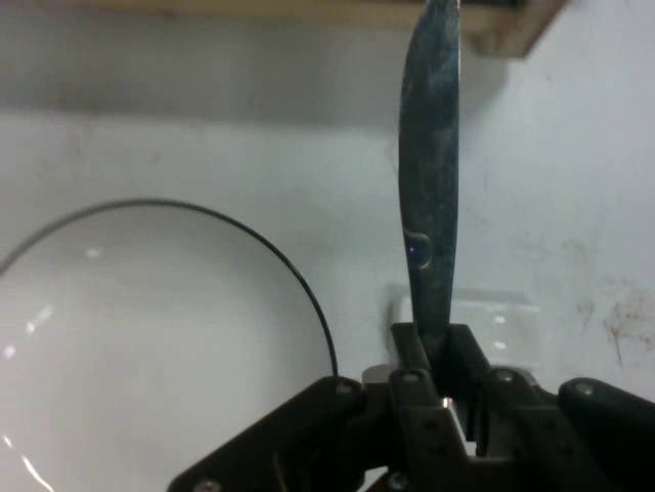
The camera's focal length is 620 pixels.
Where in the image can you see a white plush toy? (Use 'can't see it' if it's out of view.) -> can't see it
